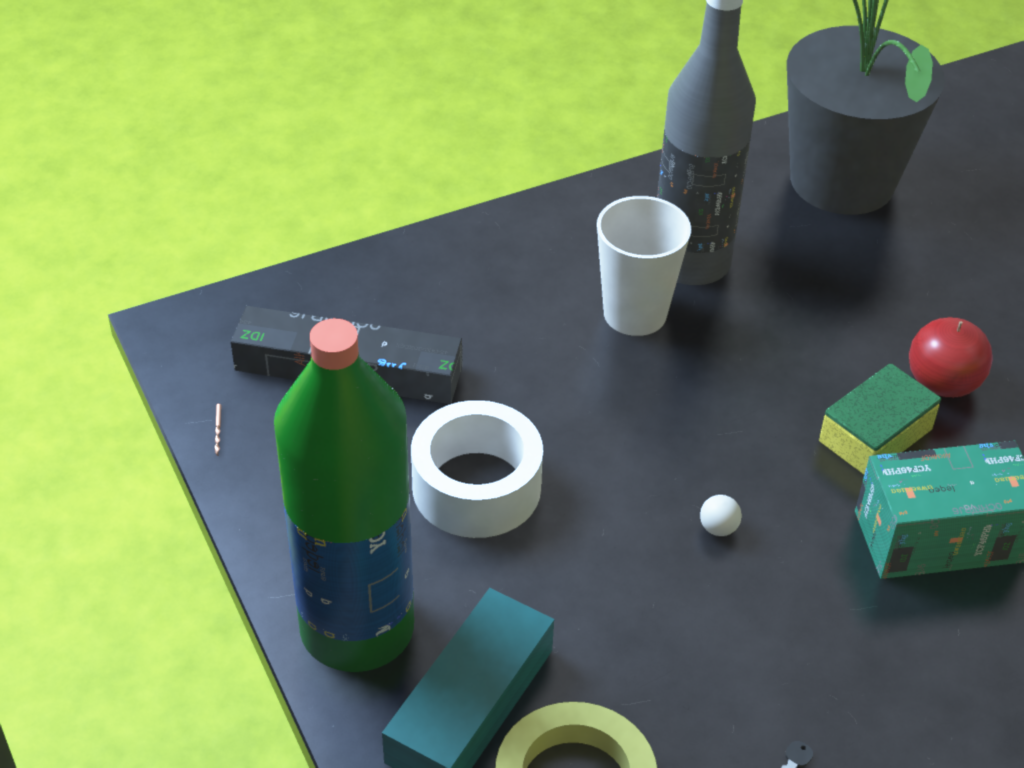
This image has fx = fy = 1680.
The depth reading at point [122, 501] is 8.4 feet.
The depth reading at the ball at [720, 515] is 4.4 feet.
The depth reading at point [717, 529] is 4.4 feet.
